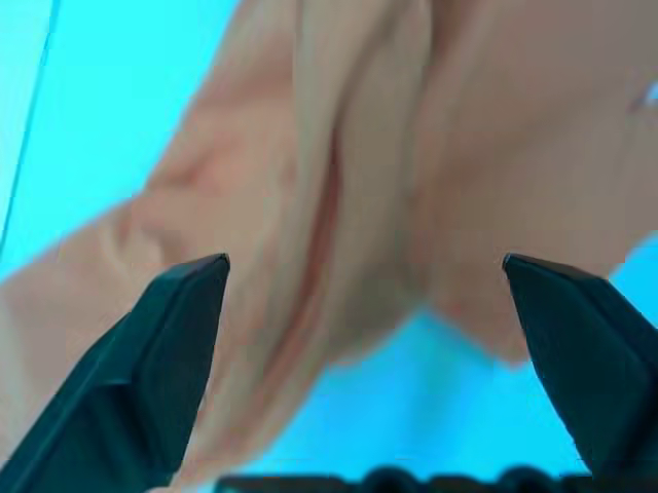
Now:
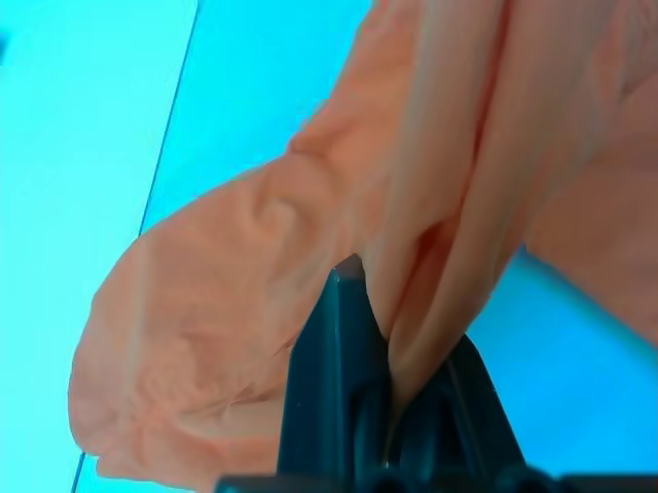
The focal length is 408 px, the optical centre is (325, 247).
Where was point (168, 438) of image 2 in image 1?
out of view
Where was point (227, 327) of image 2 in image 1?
hidden
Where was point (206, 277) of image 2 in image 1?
[49, 335]
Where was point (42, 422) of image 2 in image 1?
out of view
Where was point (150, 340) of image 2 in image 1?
out of view
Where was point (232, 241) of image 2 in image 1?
[75, 295]
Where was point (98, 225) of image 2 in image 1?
out of view
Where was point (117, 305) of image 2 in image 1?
out of view
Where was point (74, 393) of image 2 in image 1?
out of view
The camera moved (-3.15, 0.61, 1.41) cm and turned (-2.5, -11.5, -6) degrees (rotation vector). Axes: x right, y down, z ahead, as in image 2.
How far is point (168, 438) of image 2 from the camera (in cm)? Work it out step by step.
Same point in image 1: out of view, so can't triangulate
Depth by eye ≈ 17.2 cm
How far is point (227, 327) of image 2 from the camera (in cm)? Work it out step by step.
Same point in image 1: hidden, so can't triangulate
Depth by eye ≈ 17.5 cm
